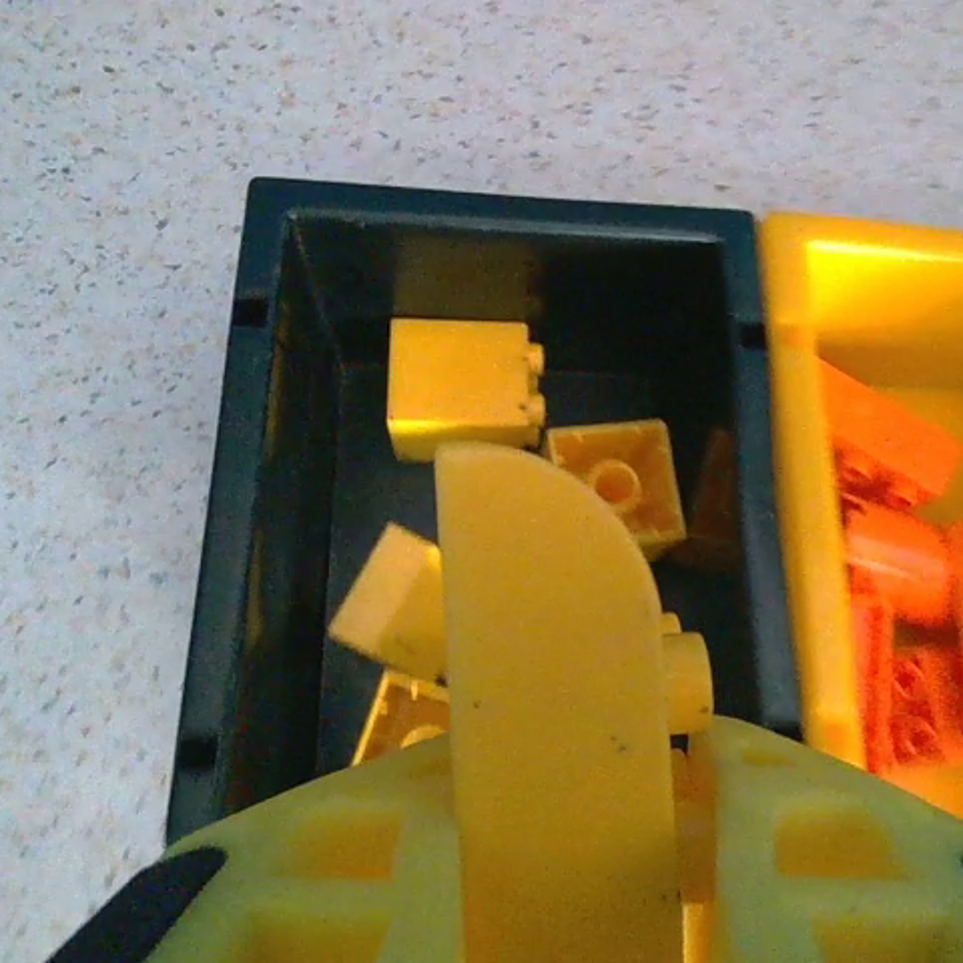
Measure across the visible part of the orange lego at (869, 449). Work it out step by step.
Actual span ≈ 3.0 cm
Endpoints: (847, 490), (895, 402)
Span in pixels = √((895 − 847)² + (490 − 402)²) = 100 px
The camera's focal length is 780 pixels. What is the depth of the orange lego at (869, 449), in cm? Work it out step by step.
Distance from the camera = focal length × actual span / span in pixels = 780 × 3.0 / 100 = 23.4 cm
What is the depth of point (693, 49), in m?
0.306
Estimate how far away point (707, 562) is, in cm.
19.3
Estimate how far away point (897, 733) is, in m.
0.213
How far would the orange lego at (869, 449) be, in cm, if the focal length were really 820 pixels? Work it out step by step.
Distance from the camera = focal length × actual span / span in pixels = 820 × 3.0 / 100 = 24.6 cm
